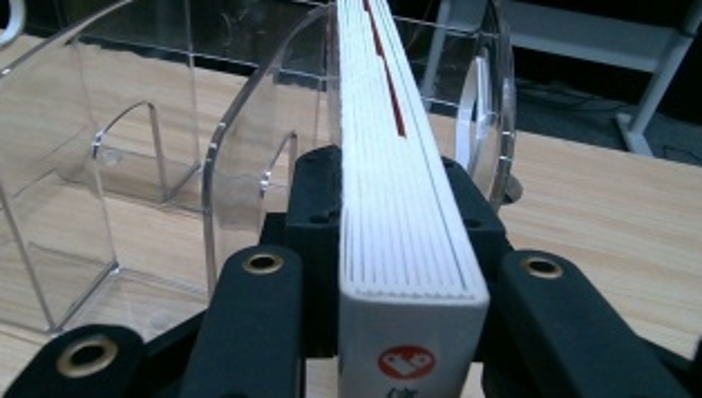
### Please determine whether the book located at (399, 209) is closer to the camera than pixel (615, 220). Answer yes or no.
Yes

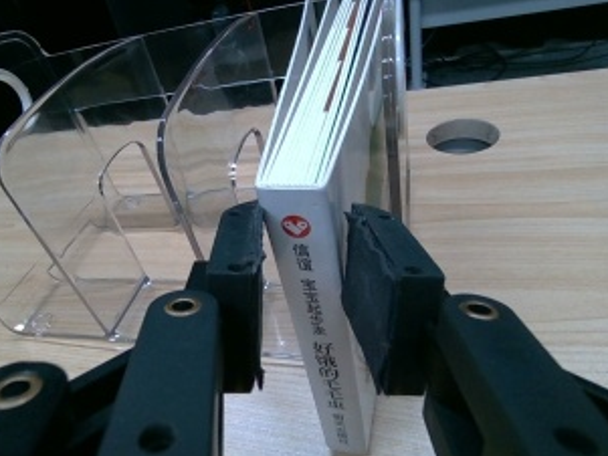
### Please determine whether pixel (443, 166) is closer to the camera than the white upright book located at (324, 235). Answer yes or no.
No

